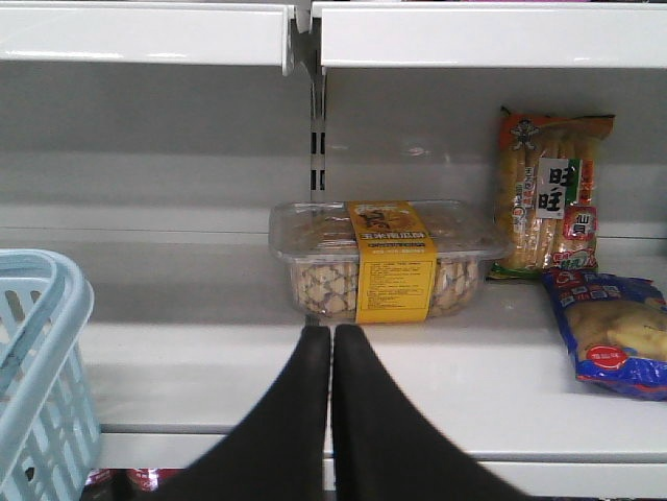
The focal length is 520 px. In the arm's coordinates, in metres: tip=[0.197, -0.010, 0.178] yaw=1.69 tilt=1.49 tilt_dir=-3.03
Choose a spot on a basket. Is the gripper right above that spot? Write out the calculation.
Basket: at (49, 428)
Going straight down, the gripper lands: below the image
Error right in the image ≈ -0.160 m
Error up in the image ≈ 0.130 m
Image right, in the arm's axes = (cos(yaw), sin(yaw)) = (cos(1.69), sin(1.69)) = (-0.119, 0.993)
Image up, in the arm's axes = (-sin(yaw), cos(yaw)) = (-0.993, -0.119)
Move = error right * image right + error up * image up = -0.160 * (-0.119, 0.993) + 0.130 * (-0.993, -0.119) = (-0.110, -0.174) m
New position = tip + move = (0.197, -0.010) + (-0.110, -0.174) = (0.087, -0.184) m
Distance to move = sqrt((-0.110)^2 + (-0.174)^2) = 0.206 m
Lined up (within 0.02 m)? 0.206 >= 0.02, so no
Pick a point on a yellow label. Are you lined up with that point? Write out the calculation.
Yellow label: at (397, 247)
Going straight down, the gripper lands: below the image
Error right in the image ≈ 0.069 m
Error up in the image ≈ 0.338 m
Image right, in the arm's axes = (cos(yaw), sin(yaw)) = (cos(1.69), sin(1.69)) = (-0.119, 0.993)
Image up, in the arm's axes = (-sin(yaw), cos(yaw)) = (-0.993, -0.119)
Move = error right * image right + error up * image up = 0.069 * (-0.119, 0.993) + 0.338 * (-0.993, -0.119) = (-0.344, 0.028) m
New position = tip + move = (0.197, -0.010) + (-0.344, 0.028) = (-0.147, 0.018) m
Distance to move = sqrt((-0.344)^2 + 0.028^2) = 0.345 m
Lined up (within 0.02 m)? 0.345 >= 0.02, so no
